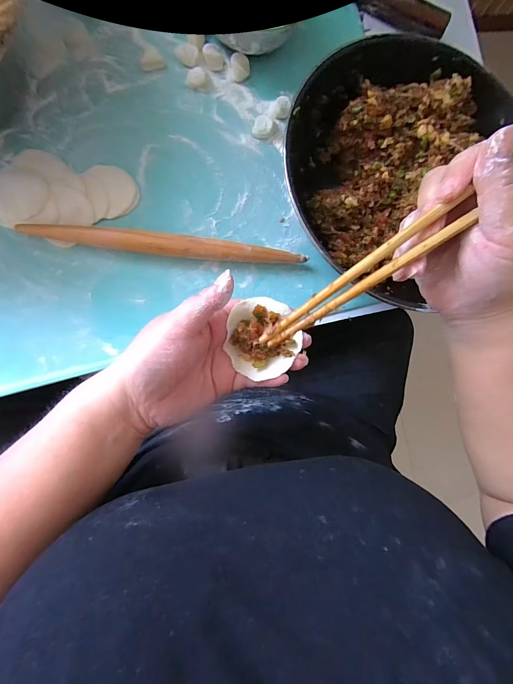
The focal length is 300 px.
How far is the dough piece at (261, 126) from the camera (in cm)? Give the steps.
Edge pixels: (263, 114), (263, 139)
Real span ≈ 3.3 cm
Apparent span = 139 − 114 = 25 px
Distance = focal length × real span / apparent span = 300 × 3.3 / 25 = 39.6 cm
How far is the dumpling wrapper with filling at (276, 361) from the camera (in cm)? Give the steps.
Edge pixels: (263, 296), (263, 381)
Real span ≈ 6.5 cm
Apparent span = 381 − 296 = 85 px
Distance = focal length × real span / apparent span = 300 × 6.5 / 85 = 22.9 cm
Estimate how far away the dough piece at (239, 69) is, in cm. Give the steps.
Edge pixels: (237, 52), (241, 82)
Real span ≈ 4.0 cm
Apparent span = √((241 − 237)² + (82 − 52)²) = 30 px
Distance = focal length × real span / apparent span = 300 × 4.0 / 30 = 40.0 cm
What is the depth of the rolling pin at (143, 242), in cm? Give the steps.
Edge pixels: (14, 229), (307, 258)
Real span ≈ 34.9 cm
Apparent span = √((307 − 14)² + (258 − 229)²) = 294 px
Distance = focal length × real span / apparent span = 300 × 34.9 / 294 = 35.6 cm
